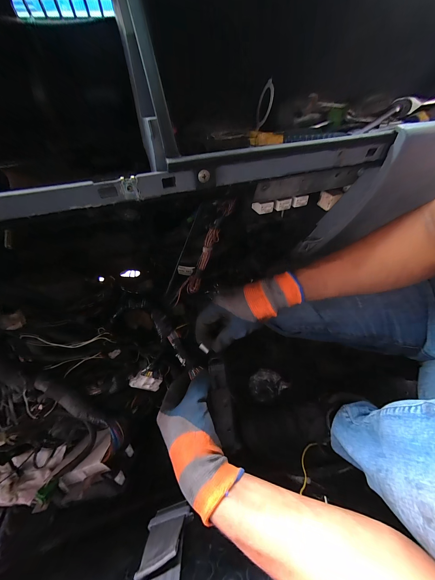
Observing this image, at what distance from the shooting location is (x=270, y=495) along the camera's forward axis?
218 mm

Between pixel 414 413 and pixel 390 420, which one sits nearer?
pixel 414 413

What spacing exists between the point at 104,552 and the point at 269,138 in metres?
0.597

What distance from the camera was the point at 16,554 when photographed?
1.130 ft

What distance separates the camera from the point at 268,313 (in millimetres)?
314

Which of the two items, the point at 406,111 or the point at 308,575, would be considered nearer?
the point at 308,575

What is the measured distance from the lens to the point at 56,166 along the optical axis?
331 mm

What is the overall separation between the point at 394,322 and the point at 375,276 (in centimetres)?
13.2

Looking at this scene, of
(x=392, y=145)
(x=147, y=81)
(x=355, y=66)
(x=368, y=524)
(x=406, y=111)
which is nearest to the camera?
(x=147, y=81)

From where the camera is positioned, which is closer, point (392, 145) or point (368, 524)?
point (368, 524)

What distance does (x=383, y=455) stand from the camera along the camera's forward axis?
0.752ft

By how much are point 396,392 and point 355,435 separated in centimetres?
34.4

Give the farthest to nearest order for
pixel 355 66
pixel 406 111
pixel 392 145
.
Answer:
1. pixel 406 111
2. pixel 355 66
3. pixel 392 145

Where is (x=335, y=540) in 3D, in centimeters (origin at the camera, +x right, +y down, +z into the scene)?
(10.0, 21.3, 18.3)

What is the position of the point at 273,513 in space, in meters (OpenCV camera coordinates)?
(0.053, 0.211, 0.203)

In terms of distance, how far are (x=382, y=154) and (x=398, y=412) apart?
28.6 centimetres

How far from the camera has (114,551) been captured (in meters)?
0.309

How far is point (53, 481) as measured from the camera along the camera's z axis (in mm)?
337

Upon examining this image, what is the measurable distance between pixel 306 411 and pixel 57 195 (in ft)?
1.730

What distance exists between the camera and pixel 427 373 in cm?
34.4

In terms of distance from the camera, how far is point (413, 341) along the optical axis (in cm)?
36.2

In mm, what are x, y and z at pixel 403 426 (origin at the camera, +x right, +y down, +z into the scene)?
(178, 130, 206)

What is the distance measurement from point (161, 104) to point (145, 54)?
34mm
